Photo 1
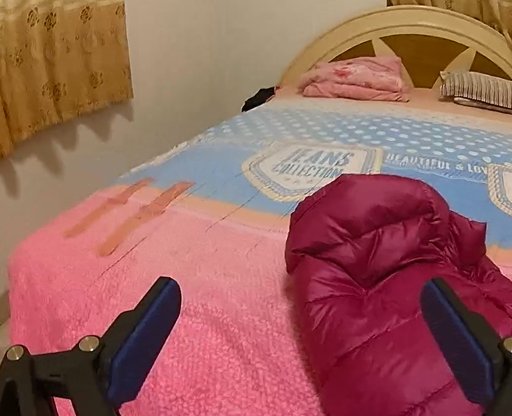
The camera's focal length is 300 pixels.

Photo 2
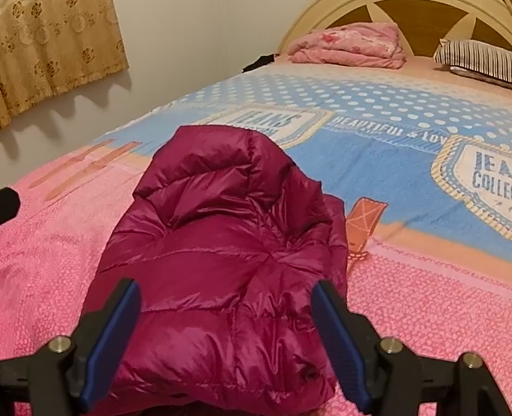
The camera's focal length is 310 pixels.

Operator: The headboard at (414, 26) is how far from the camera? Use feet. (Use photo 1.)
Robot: ~4.5 feet
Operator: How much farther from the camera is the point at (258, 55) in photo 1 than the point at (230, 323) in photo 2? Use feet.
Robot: 6.1 feet
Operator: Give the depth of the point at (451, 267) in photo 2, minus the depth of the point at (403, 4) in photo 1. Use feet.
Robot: -3.5 feet
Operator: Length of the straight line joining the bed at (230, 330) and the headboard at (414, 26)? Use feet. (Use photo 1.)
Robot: ~6.2 feet
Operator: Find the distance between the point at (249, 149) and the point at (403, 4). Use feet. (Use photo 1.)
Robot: ~4.9 feet
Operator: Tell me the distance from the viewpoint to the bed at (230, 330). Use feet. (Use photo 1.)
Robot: ~1.0 feet
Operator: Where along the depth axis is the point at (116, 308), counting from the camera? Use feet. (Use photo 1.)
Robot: ~1.1 feet
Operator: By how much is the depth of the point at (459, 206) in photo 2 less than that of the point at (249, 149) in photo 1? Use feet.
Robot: 1.4 feet
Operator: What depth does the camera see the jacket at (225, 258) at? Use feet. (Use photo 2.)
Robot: ~0.7 feet
